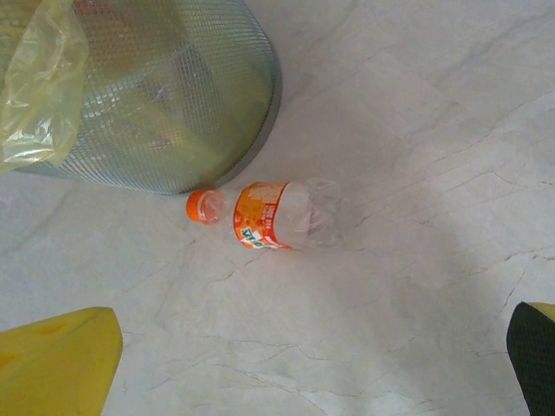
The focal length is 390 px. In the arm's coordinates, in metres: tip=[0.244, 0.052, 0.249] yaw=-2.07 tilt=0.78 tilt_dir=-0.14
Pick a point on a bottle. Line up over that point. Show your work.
Bottle: pixel (293, 215)
Where the gripper would land: (413, 295)
Gap right in the image ≈ -0.077 m
Gap up in the image ≈ 0.060 m
Image right, in the arm's axes = (cos(yaw), sin(yaw)) = (cos(-2.07), sin(-2.07)) = (-0.479, -0.878)
Image up, in the arm's axes = (-sin(yaw), cos(yaw)) = (0.878, -0.479)
Move = gap right × image right + gap up × image up = -0.077 × (-0.479, -0.878) + 0.060 × (0.878, -0.479) = (0.090, 0.039) m
Goal = tip + move = (0.244, 0.052) + (0.090, 0.039) = (0.334, 0.091) m
Distance to move = √(0.090² + 0.039²) = 0.098 m
Lined up already (within 0.02 m)? 0.098 ≥ 0.02, so no
